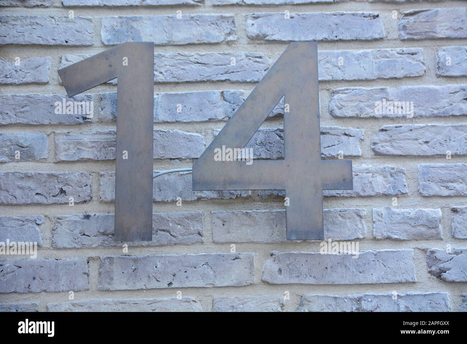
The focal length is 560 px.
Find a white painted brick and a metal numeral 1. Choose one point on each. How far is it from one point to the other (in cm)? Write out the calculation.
White painted brick: at (177, 271), depth ≈ 79.0 cm
Metal numeral 1: at (128, 127), depth ≈ 75.5 cm
Gap across the image ≈ 20.8 cm
Depth gap = 79.0 - 75.5 = 3.5 cm
Total distance = √(gap across the image² + depth gap²) = √(20.8² + 3.5²) = 21.1 cm
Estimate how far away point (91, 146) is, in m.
0.81
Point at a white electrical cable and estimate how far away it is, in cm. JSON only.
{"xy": [171, 172], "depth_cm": 79.5}
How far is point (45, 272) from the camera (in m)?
0.79
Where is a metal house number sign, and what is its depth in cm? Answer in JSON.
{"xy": [233, 135], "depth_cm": 75.2}
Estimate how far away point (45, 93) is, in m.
0.82
